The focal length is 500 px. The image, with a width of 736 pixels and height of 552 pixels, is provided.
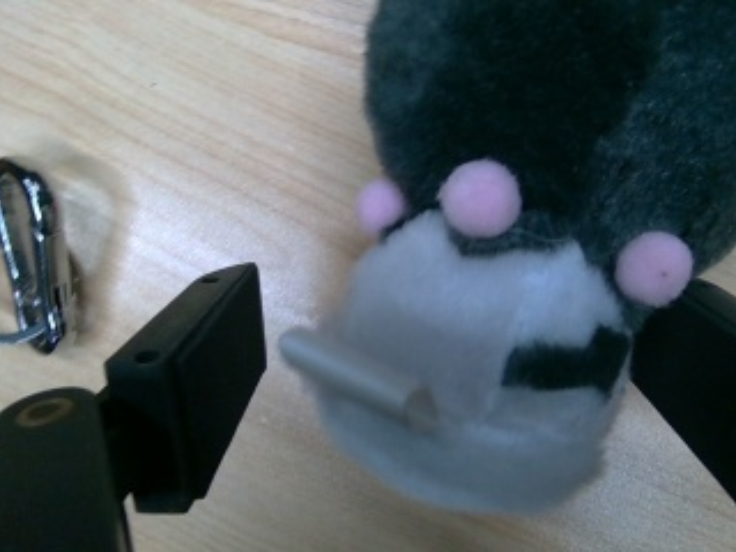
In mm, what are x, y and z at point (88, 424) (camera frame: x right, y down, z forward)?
(-34, 18, 63)

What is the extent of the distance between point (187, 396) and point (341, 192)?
6.3 centimetres

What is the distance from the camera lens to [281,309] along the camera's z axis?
0.125m

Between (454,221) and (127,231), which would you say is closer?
(454,221)

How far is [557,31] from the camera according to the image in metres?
0.064

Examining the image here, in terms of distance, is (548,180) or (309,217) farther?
(309,217)

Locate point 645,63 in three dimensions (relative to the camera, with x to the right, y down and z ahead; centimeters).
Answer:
(3.6, -2.8, 6.2)

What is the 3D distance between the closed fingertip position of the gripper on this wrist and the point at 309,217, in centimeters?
3.9

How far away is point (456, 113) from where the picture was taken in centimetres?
6.1

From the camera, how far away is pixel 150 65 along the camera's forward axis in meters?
0.123

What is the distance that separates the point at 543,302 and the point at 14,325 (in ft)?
0.462

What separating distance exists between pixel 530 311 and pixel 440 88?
3.2 centimetres

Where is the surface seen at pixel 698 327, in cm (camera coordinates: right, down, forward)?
(5.1, 0.8, 7.3)

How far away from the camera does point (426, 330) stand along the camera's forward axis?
0.062 m

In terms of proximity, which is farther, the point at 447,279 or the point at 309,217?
the point at 309,217

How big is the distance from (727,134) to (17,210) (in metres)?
0.145

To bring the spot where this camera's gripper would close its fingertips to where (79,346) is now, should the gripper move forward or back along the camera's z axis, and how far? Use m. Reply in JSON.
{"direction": "forward", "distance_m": 0.026}

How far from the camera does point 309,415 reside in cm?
12.8

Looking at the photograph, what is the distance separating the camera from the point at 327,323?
123mm

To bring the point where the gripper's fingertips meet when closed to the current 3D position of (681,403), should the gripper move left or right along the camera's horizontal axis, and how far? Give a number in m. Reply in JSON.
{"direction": "right", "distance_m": 0.034}

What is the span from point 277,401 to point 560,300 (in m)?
0.085

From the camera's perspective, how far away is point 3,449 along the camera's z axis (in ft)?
0.192

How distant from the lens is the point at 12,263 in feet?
0.414

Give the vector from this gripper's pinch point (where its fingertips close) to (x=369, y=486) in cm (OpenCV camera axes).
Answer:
(-1.6, 4.5, 1.6)

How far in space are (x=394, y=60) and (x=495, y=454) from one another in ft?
0.196
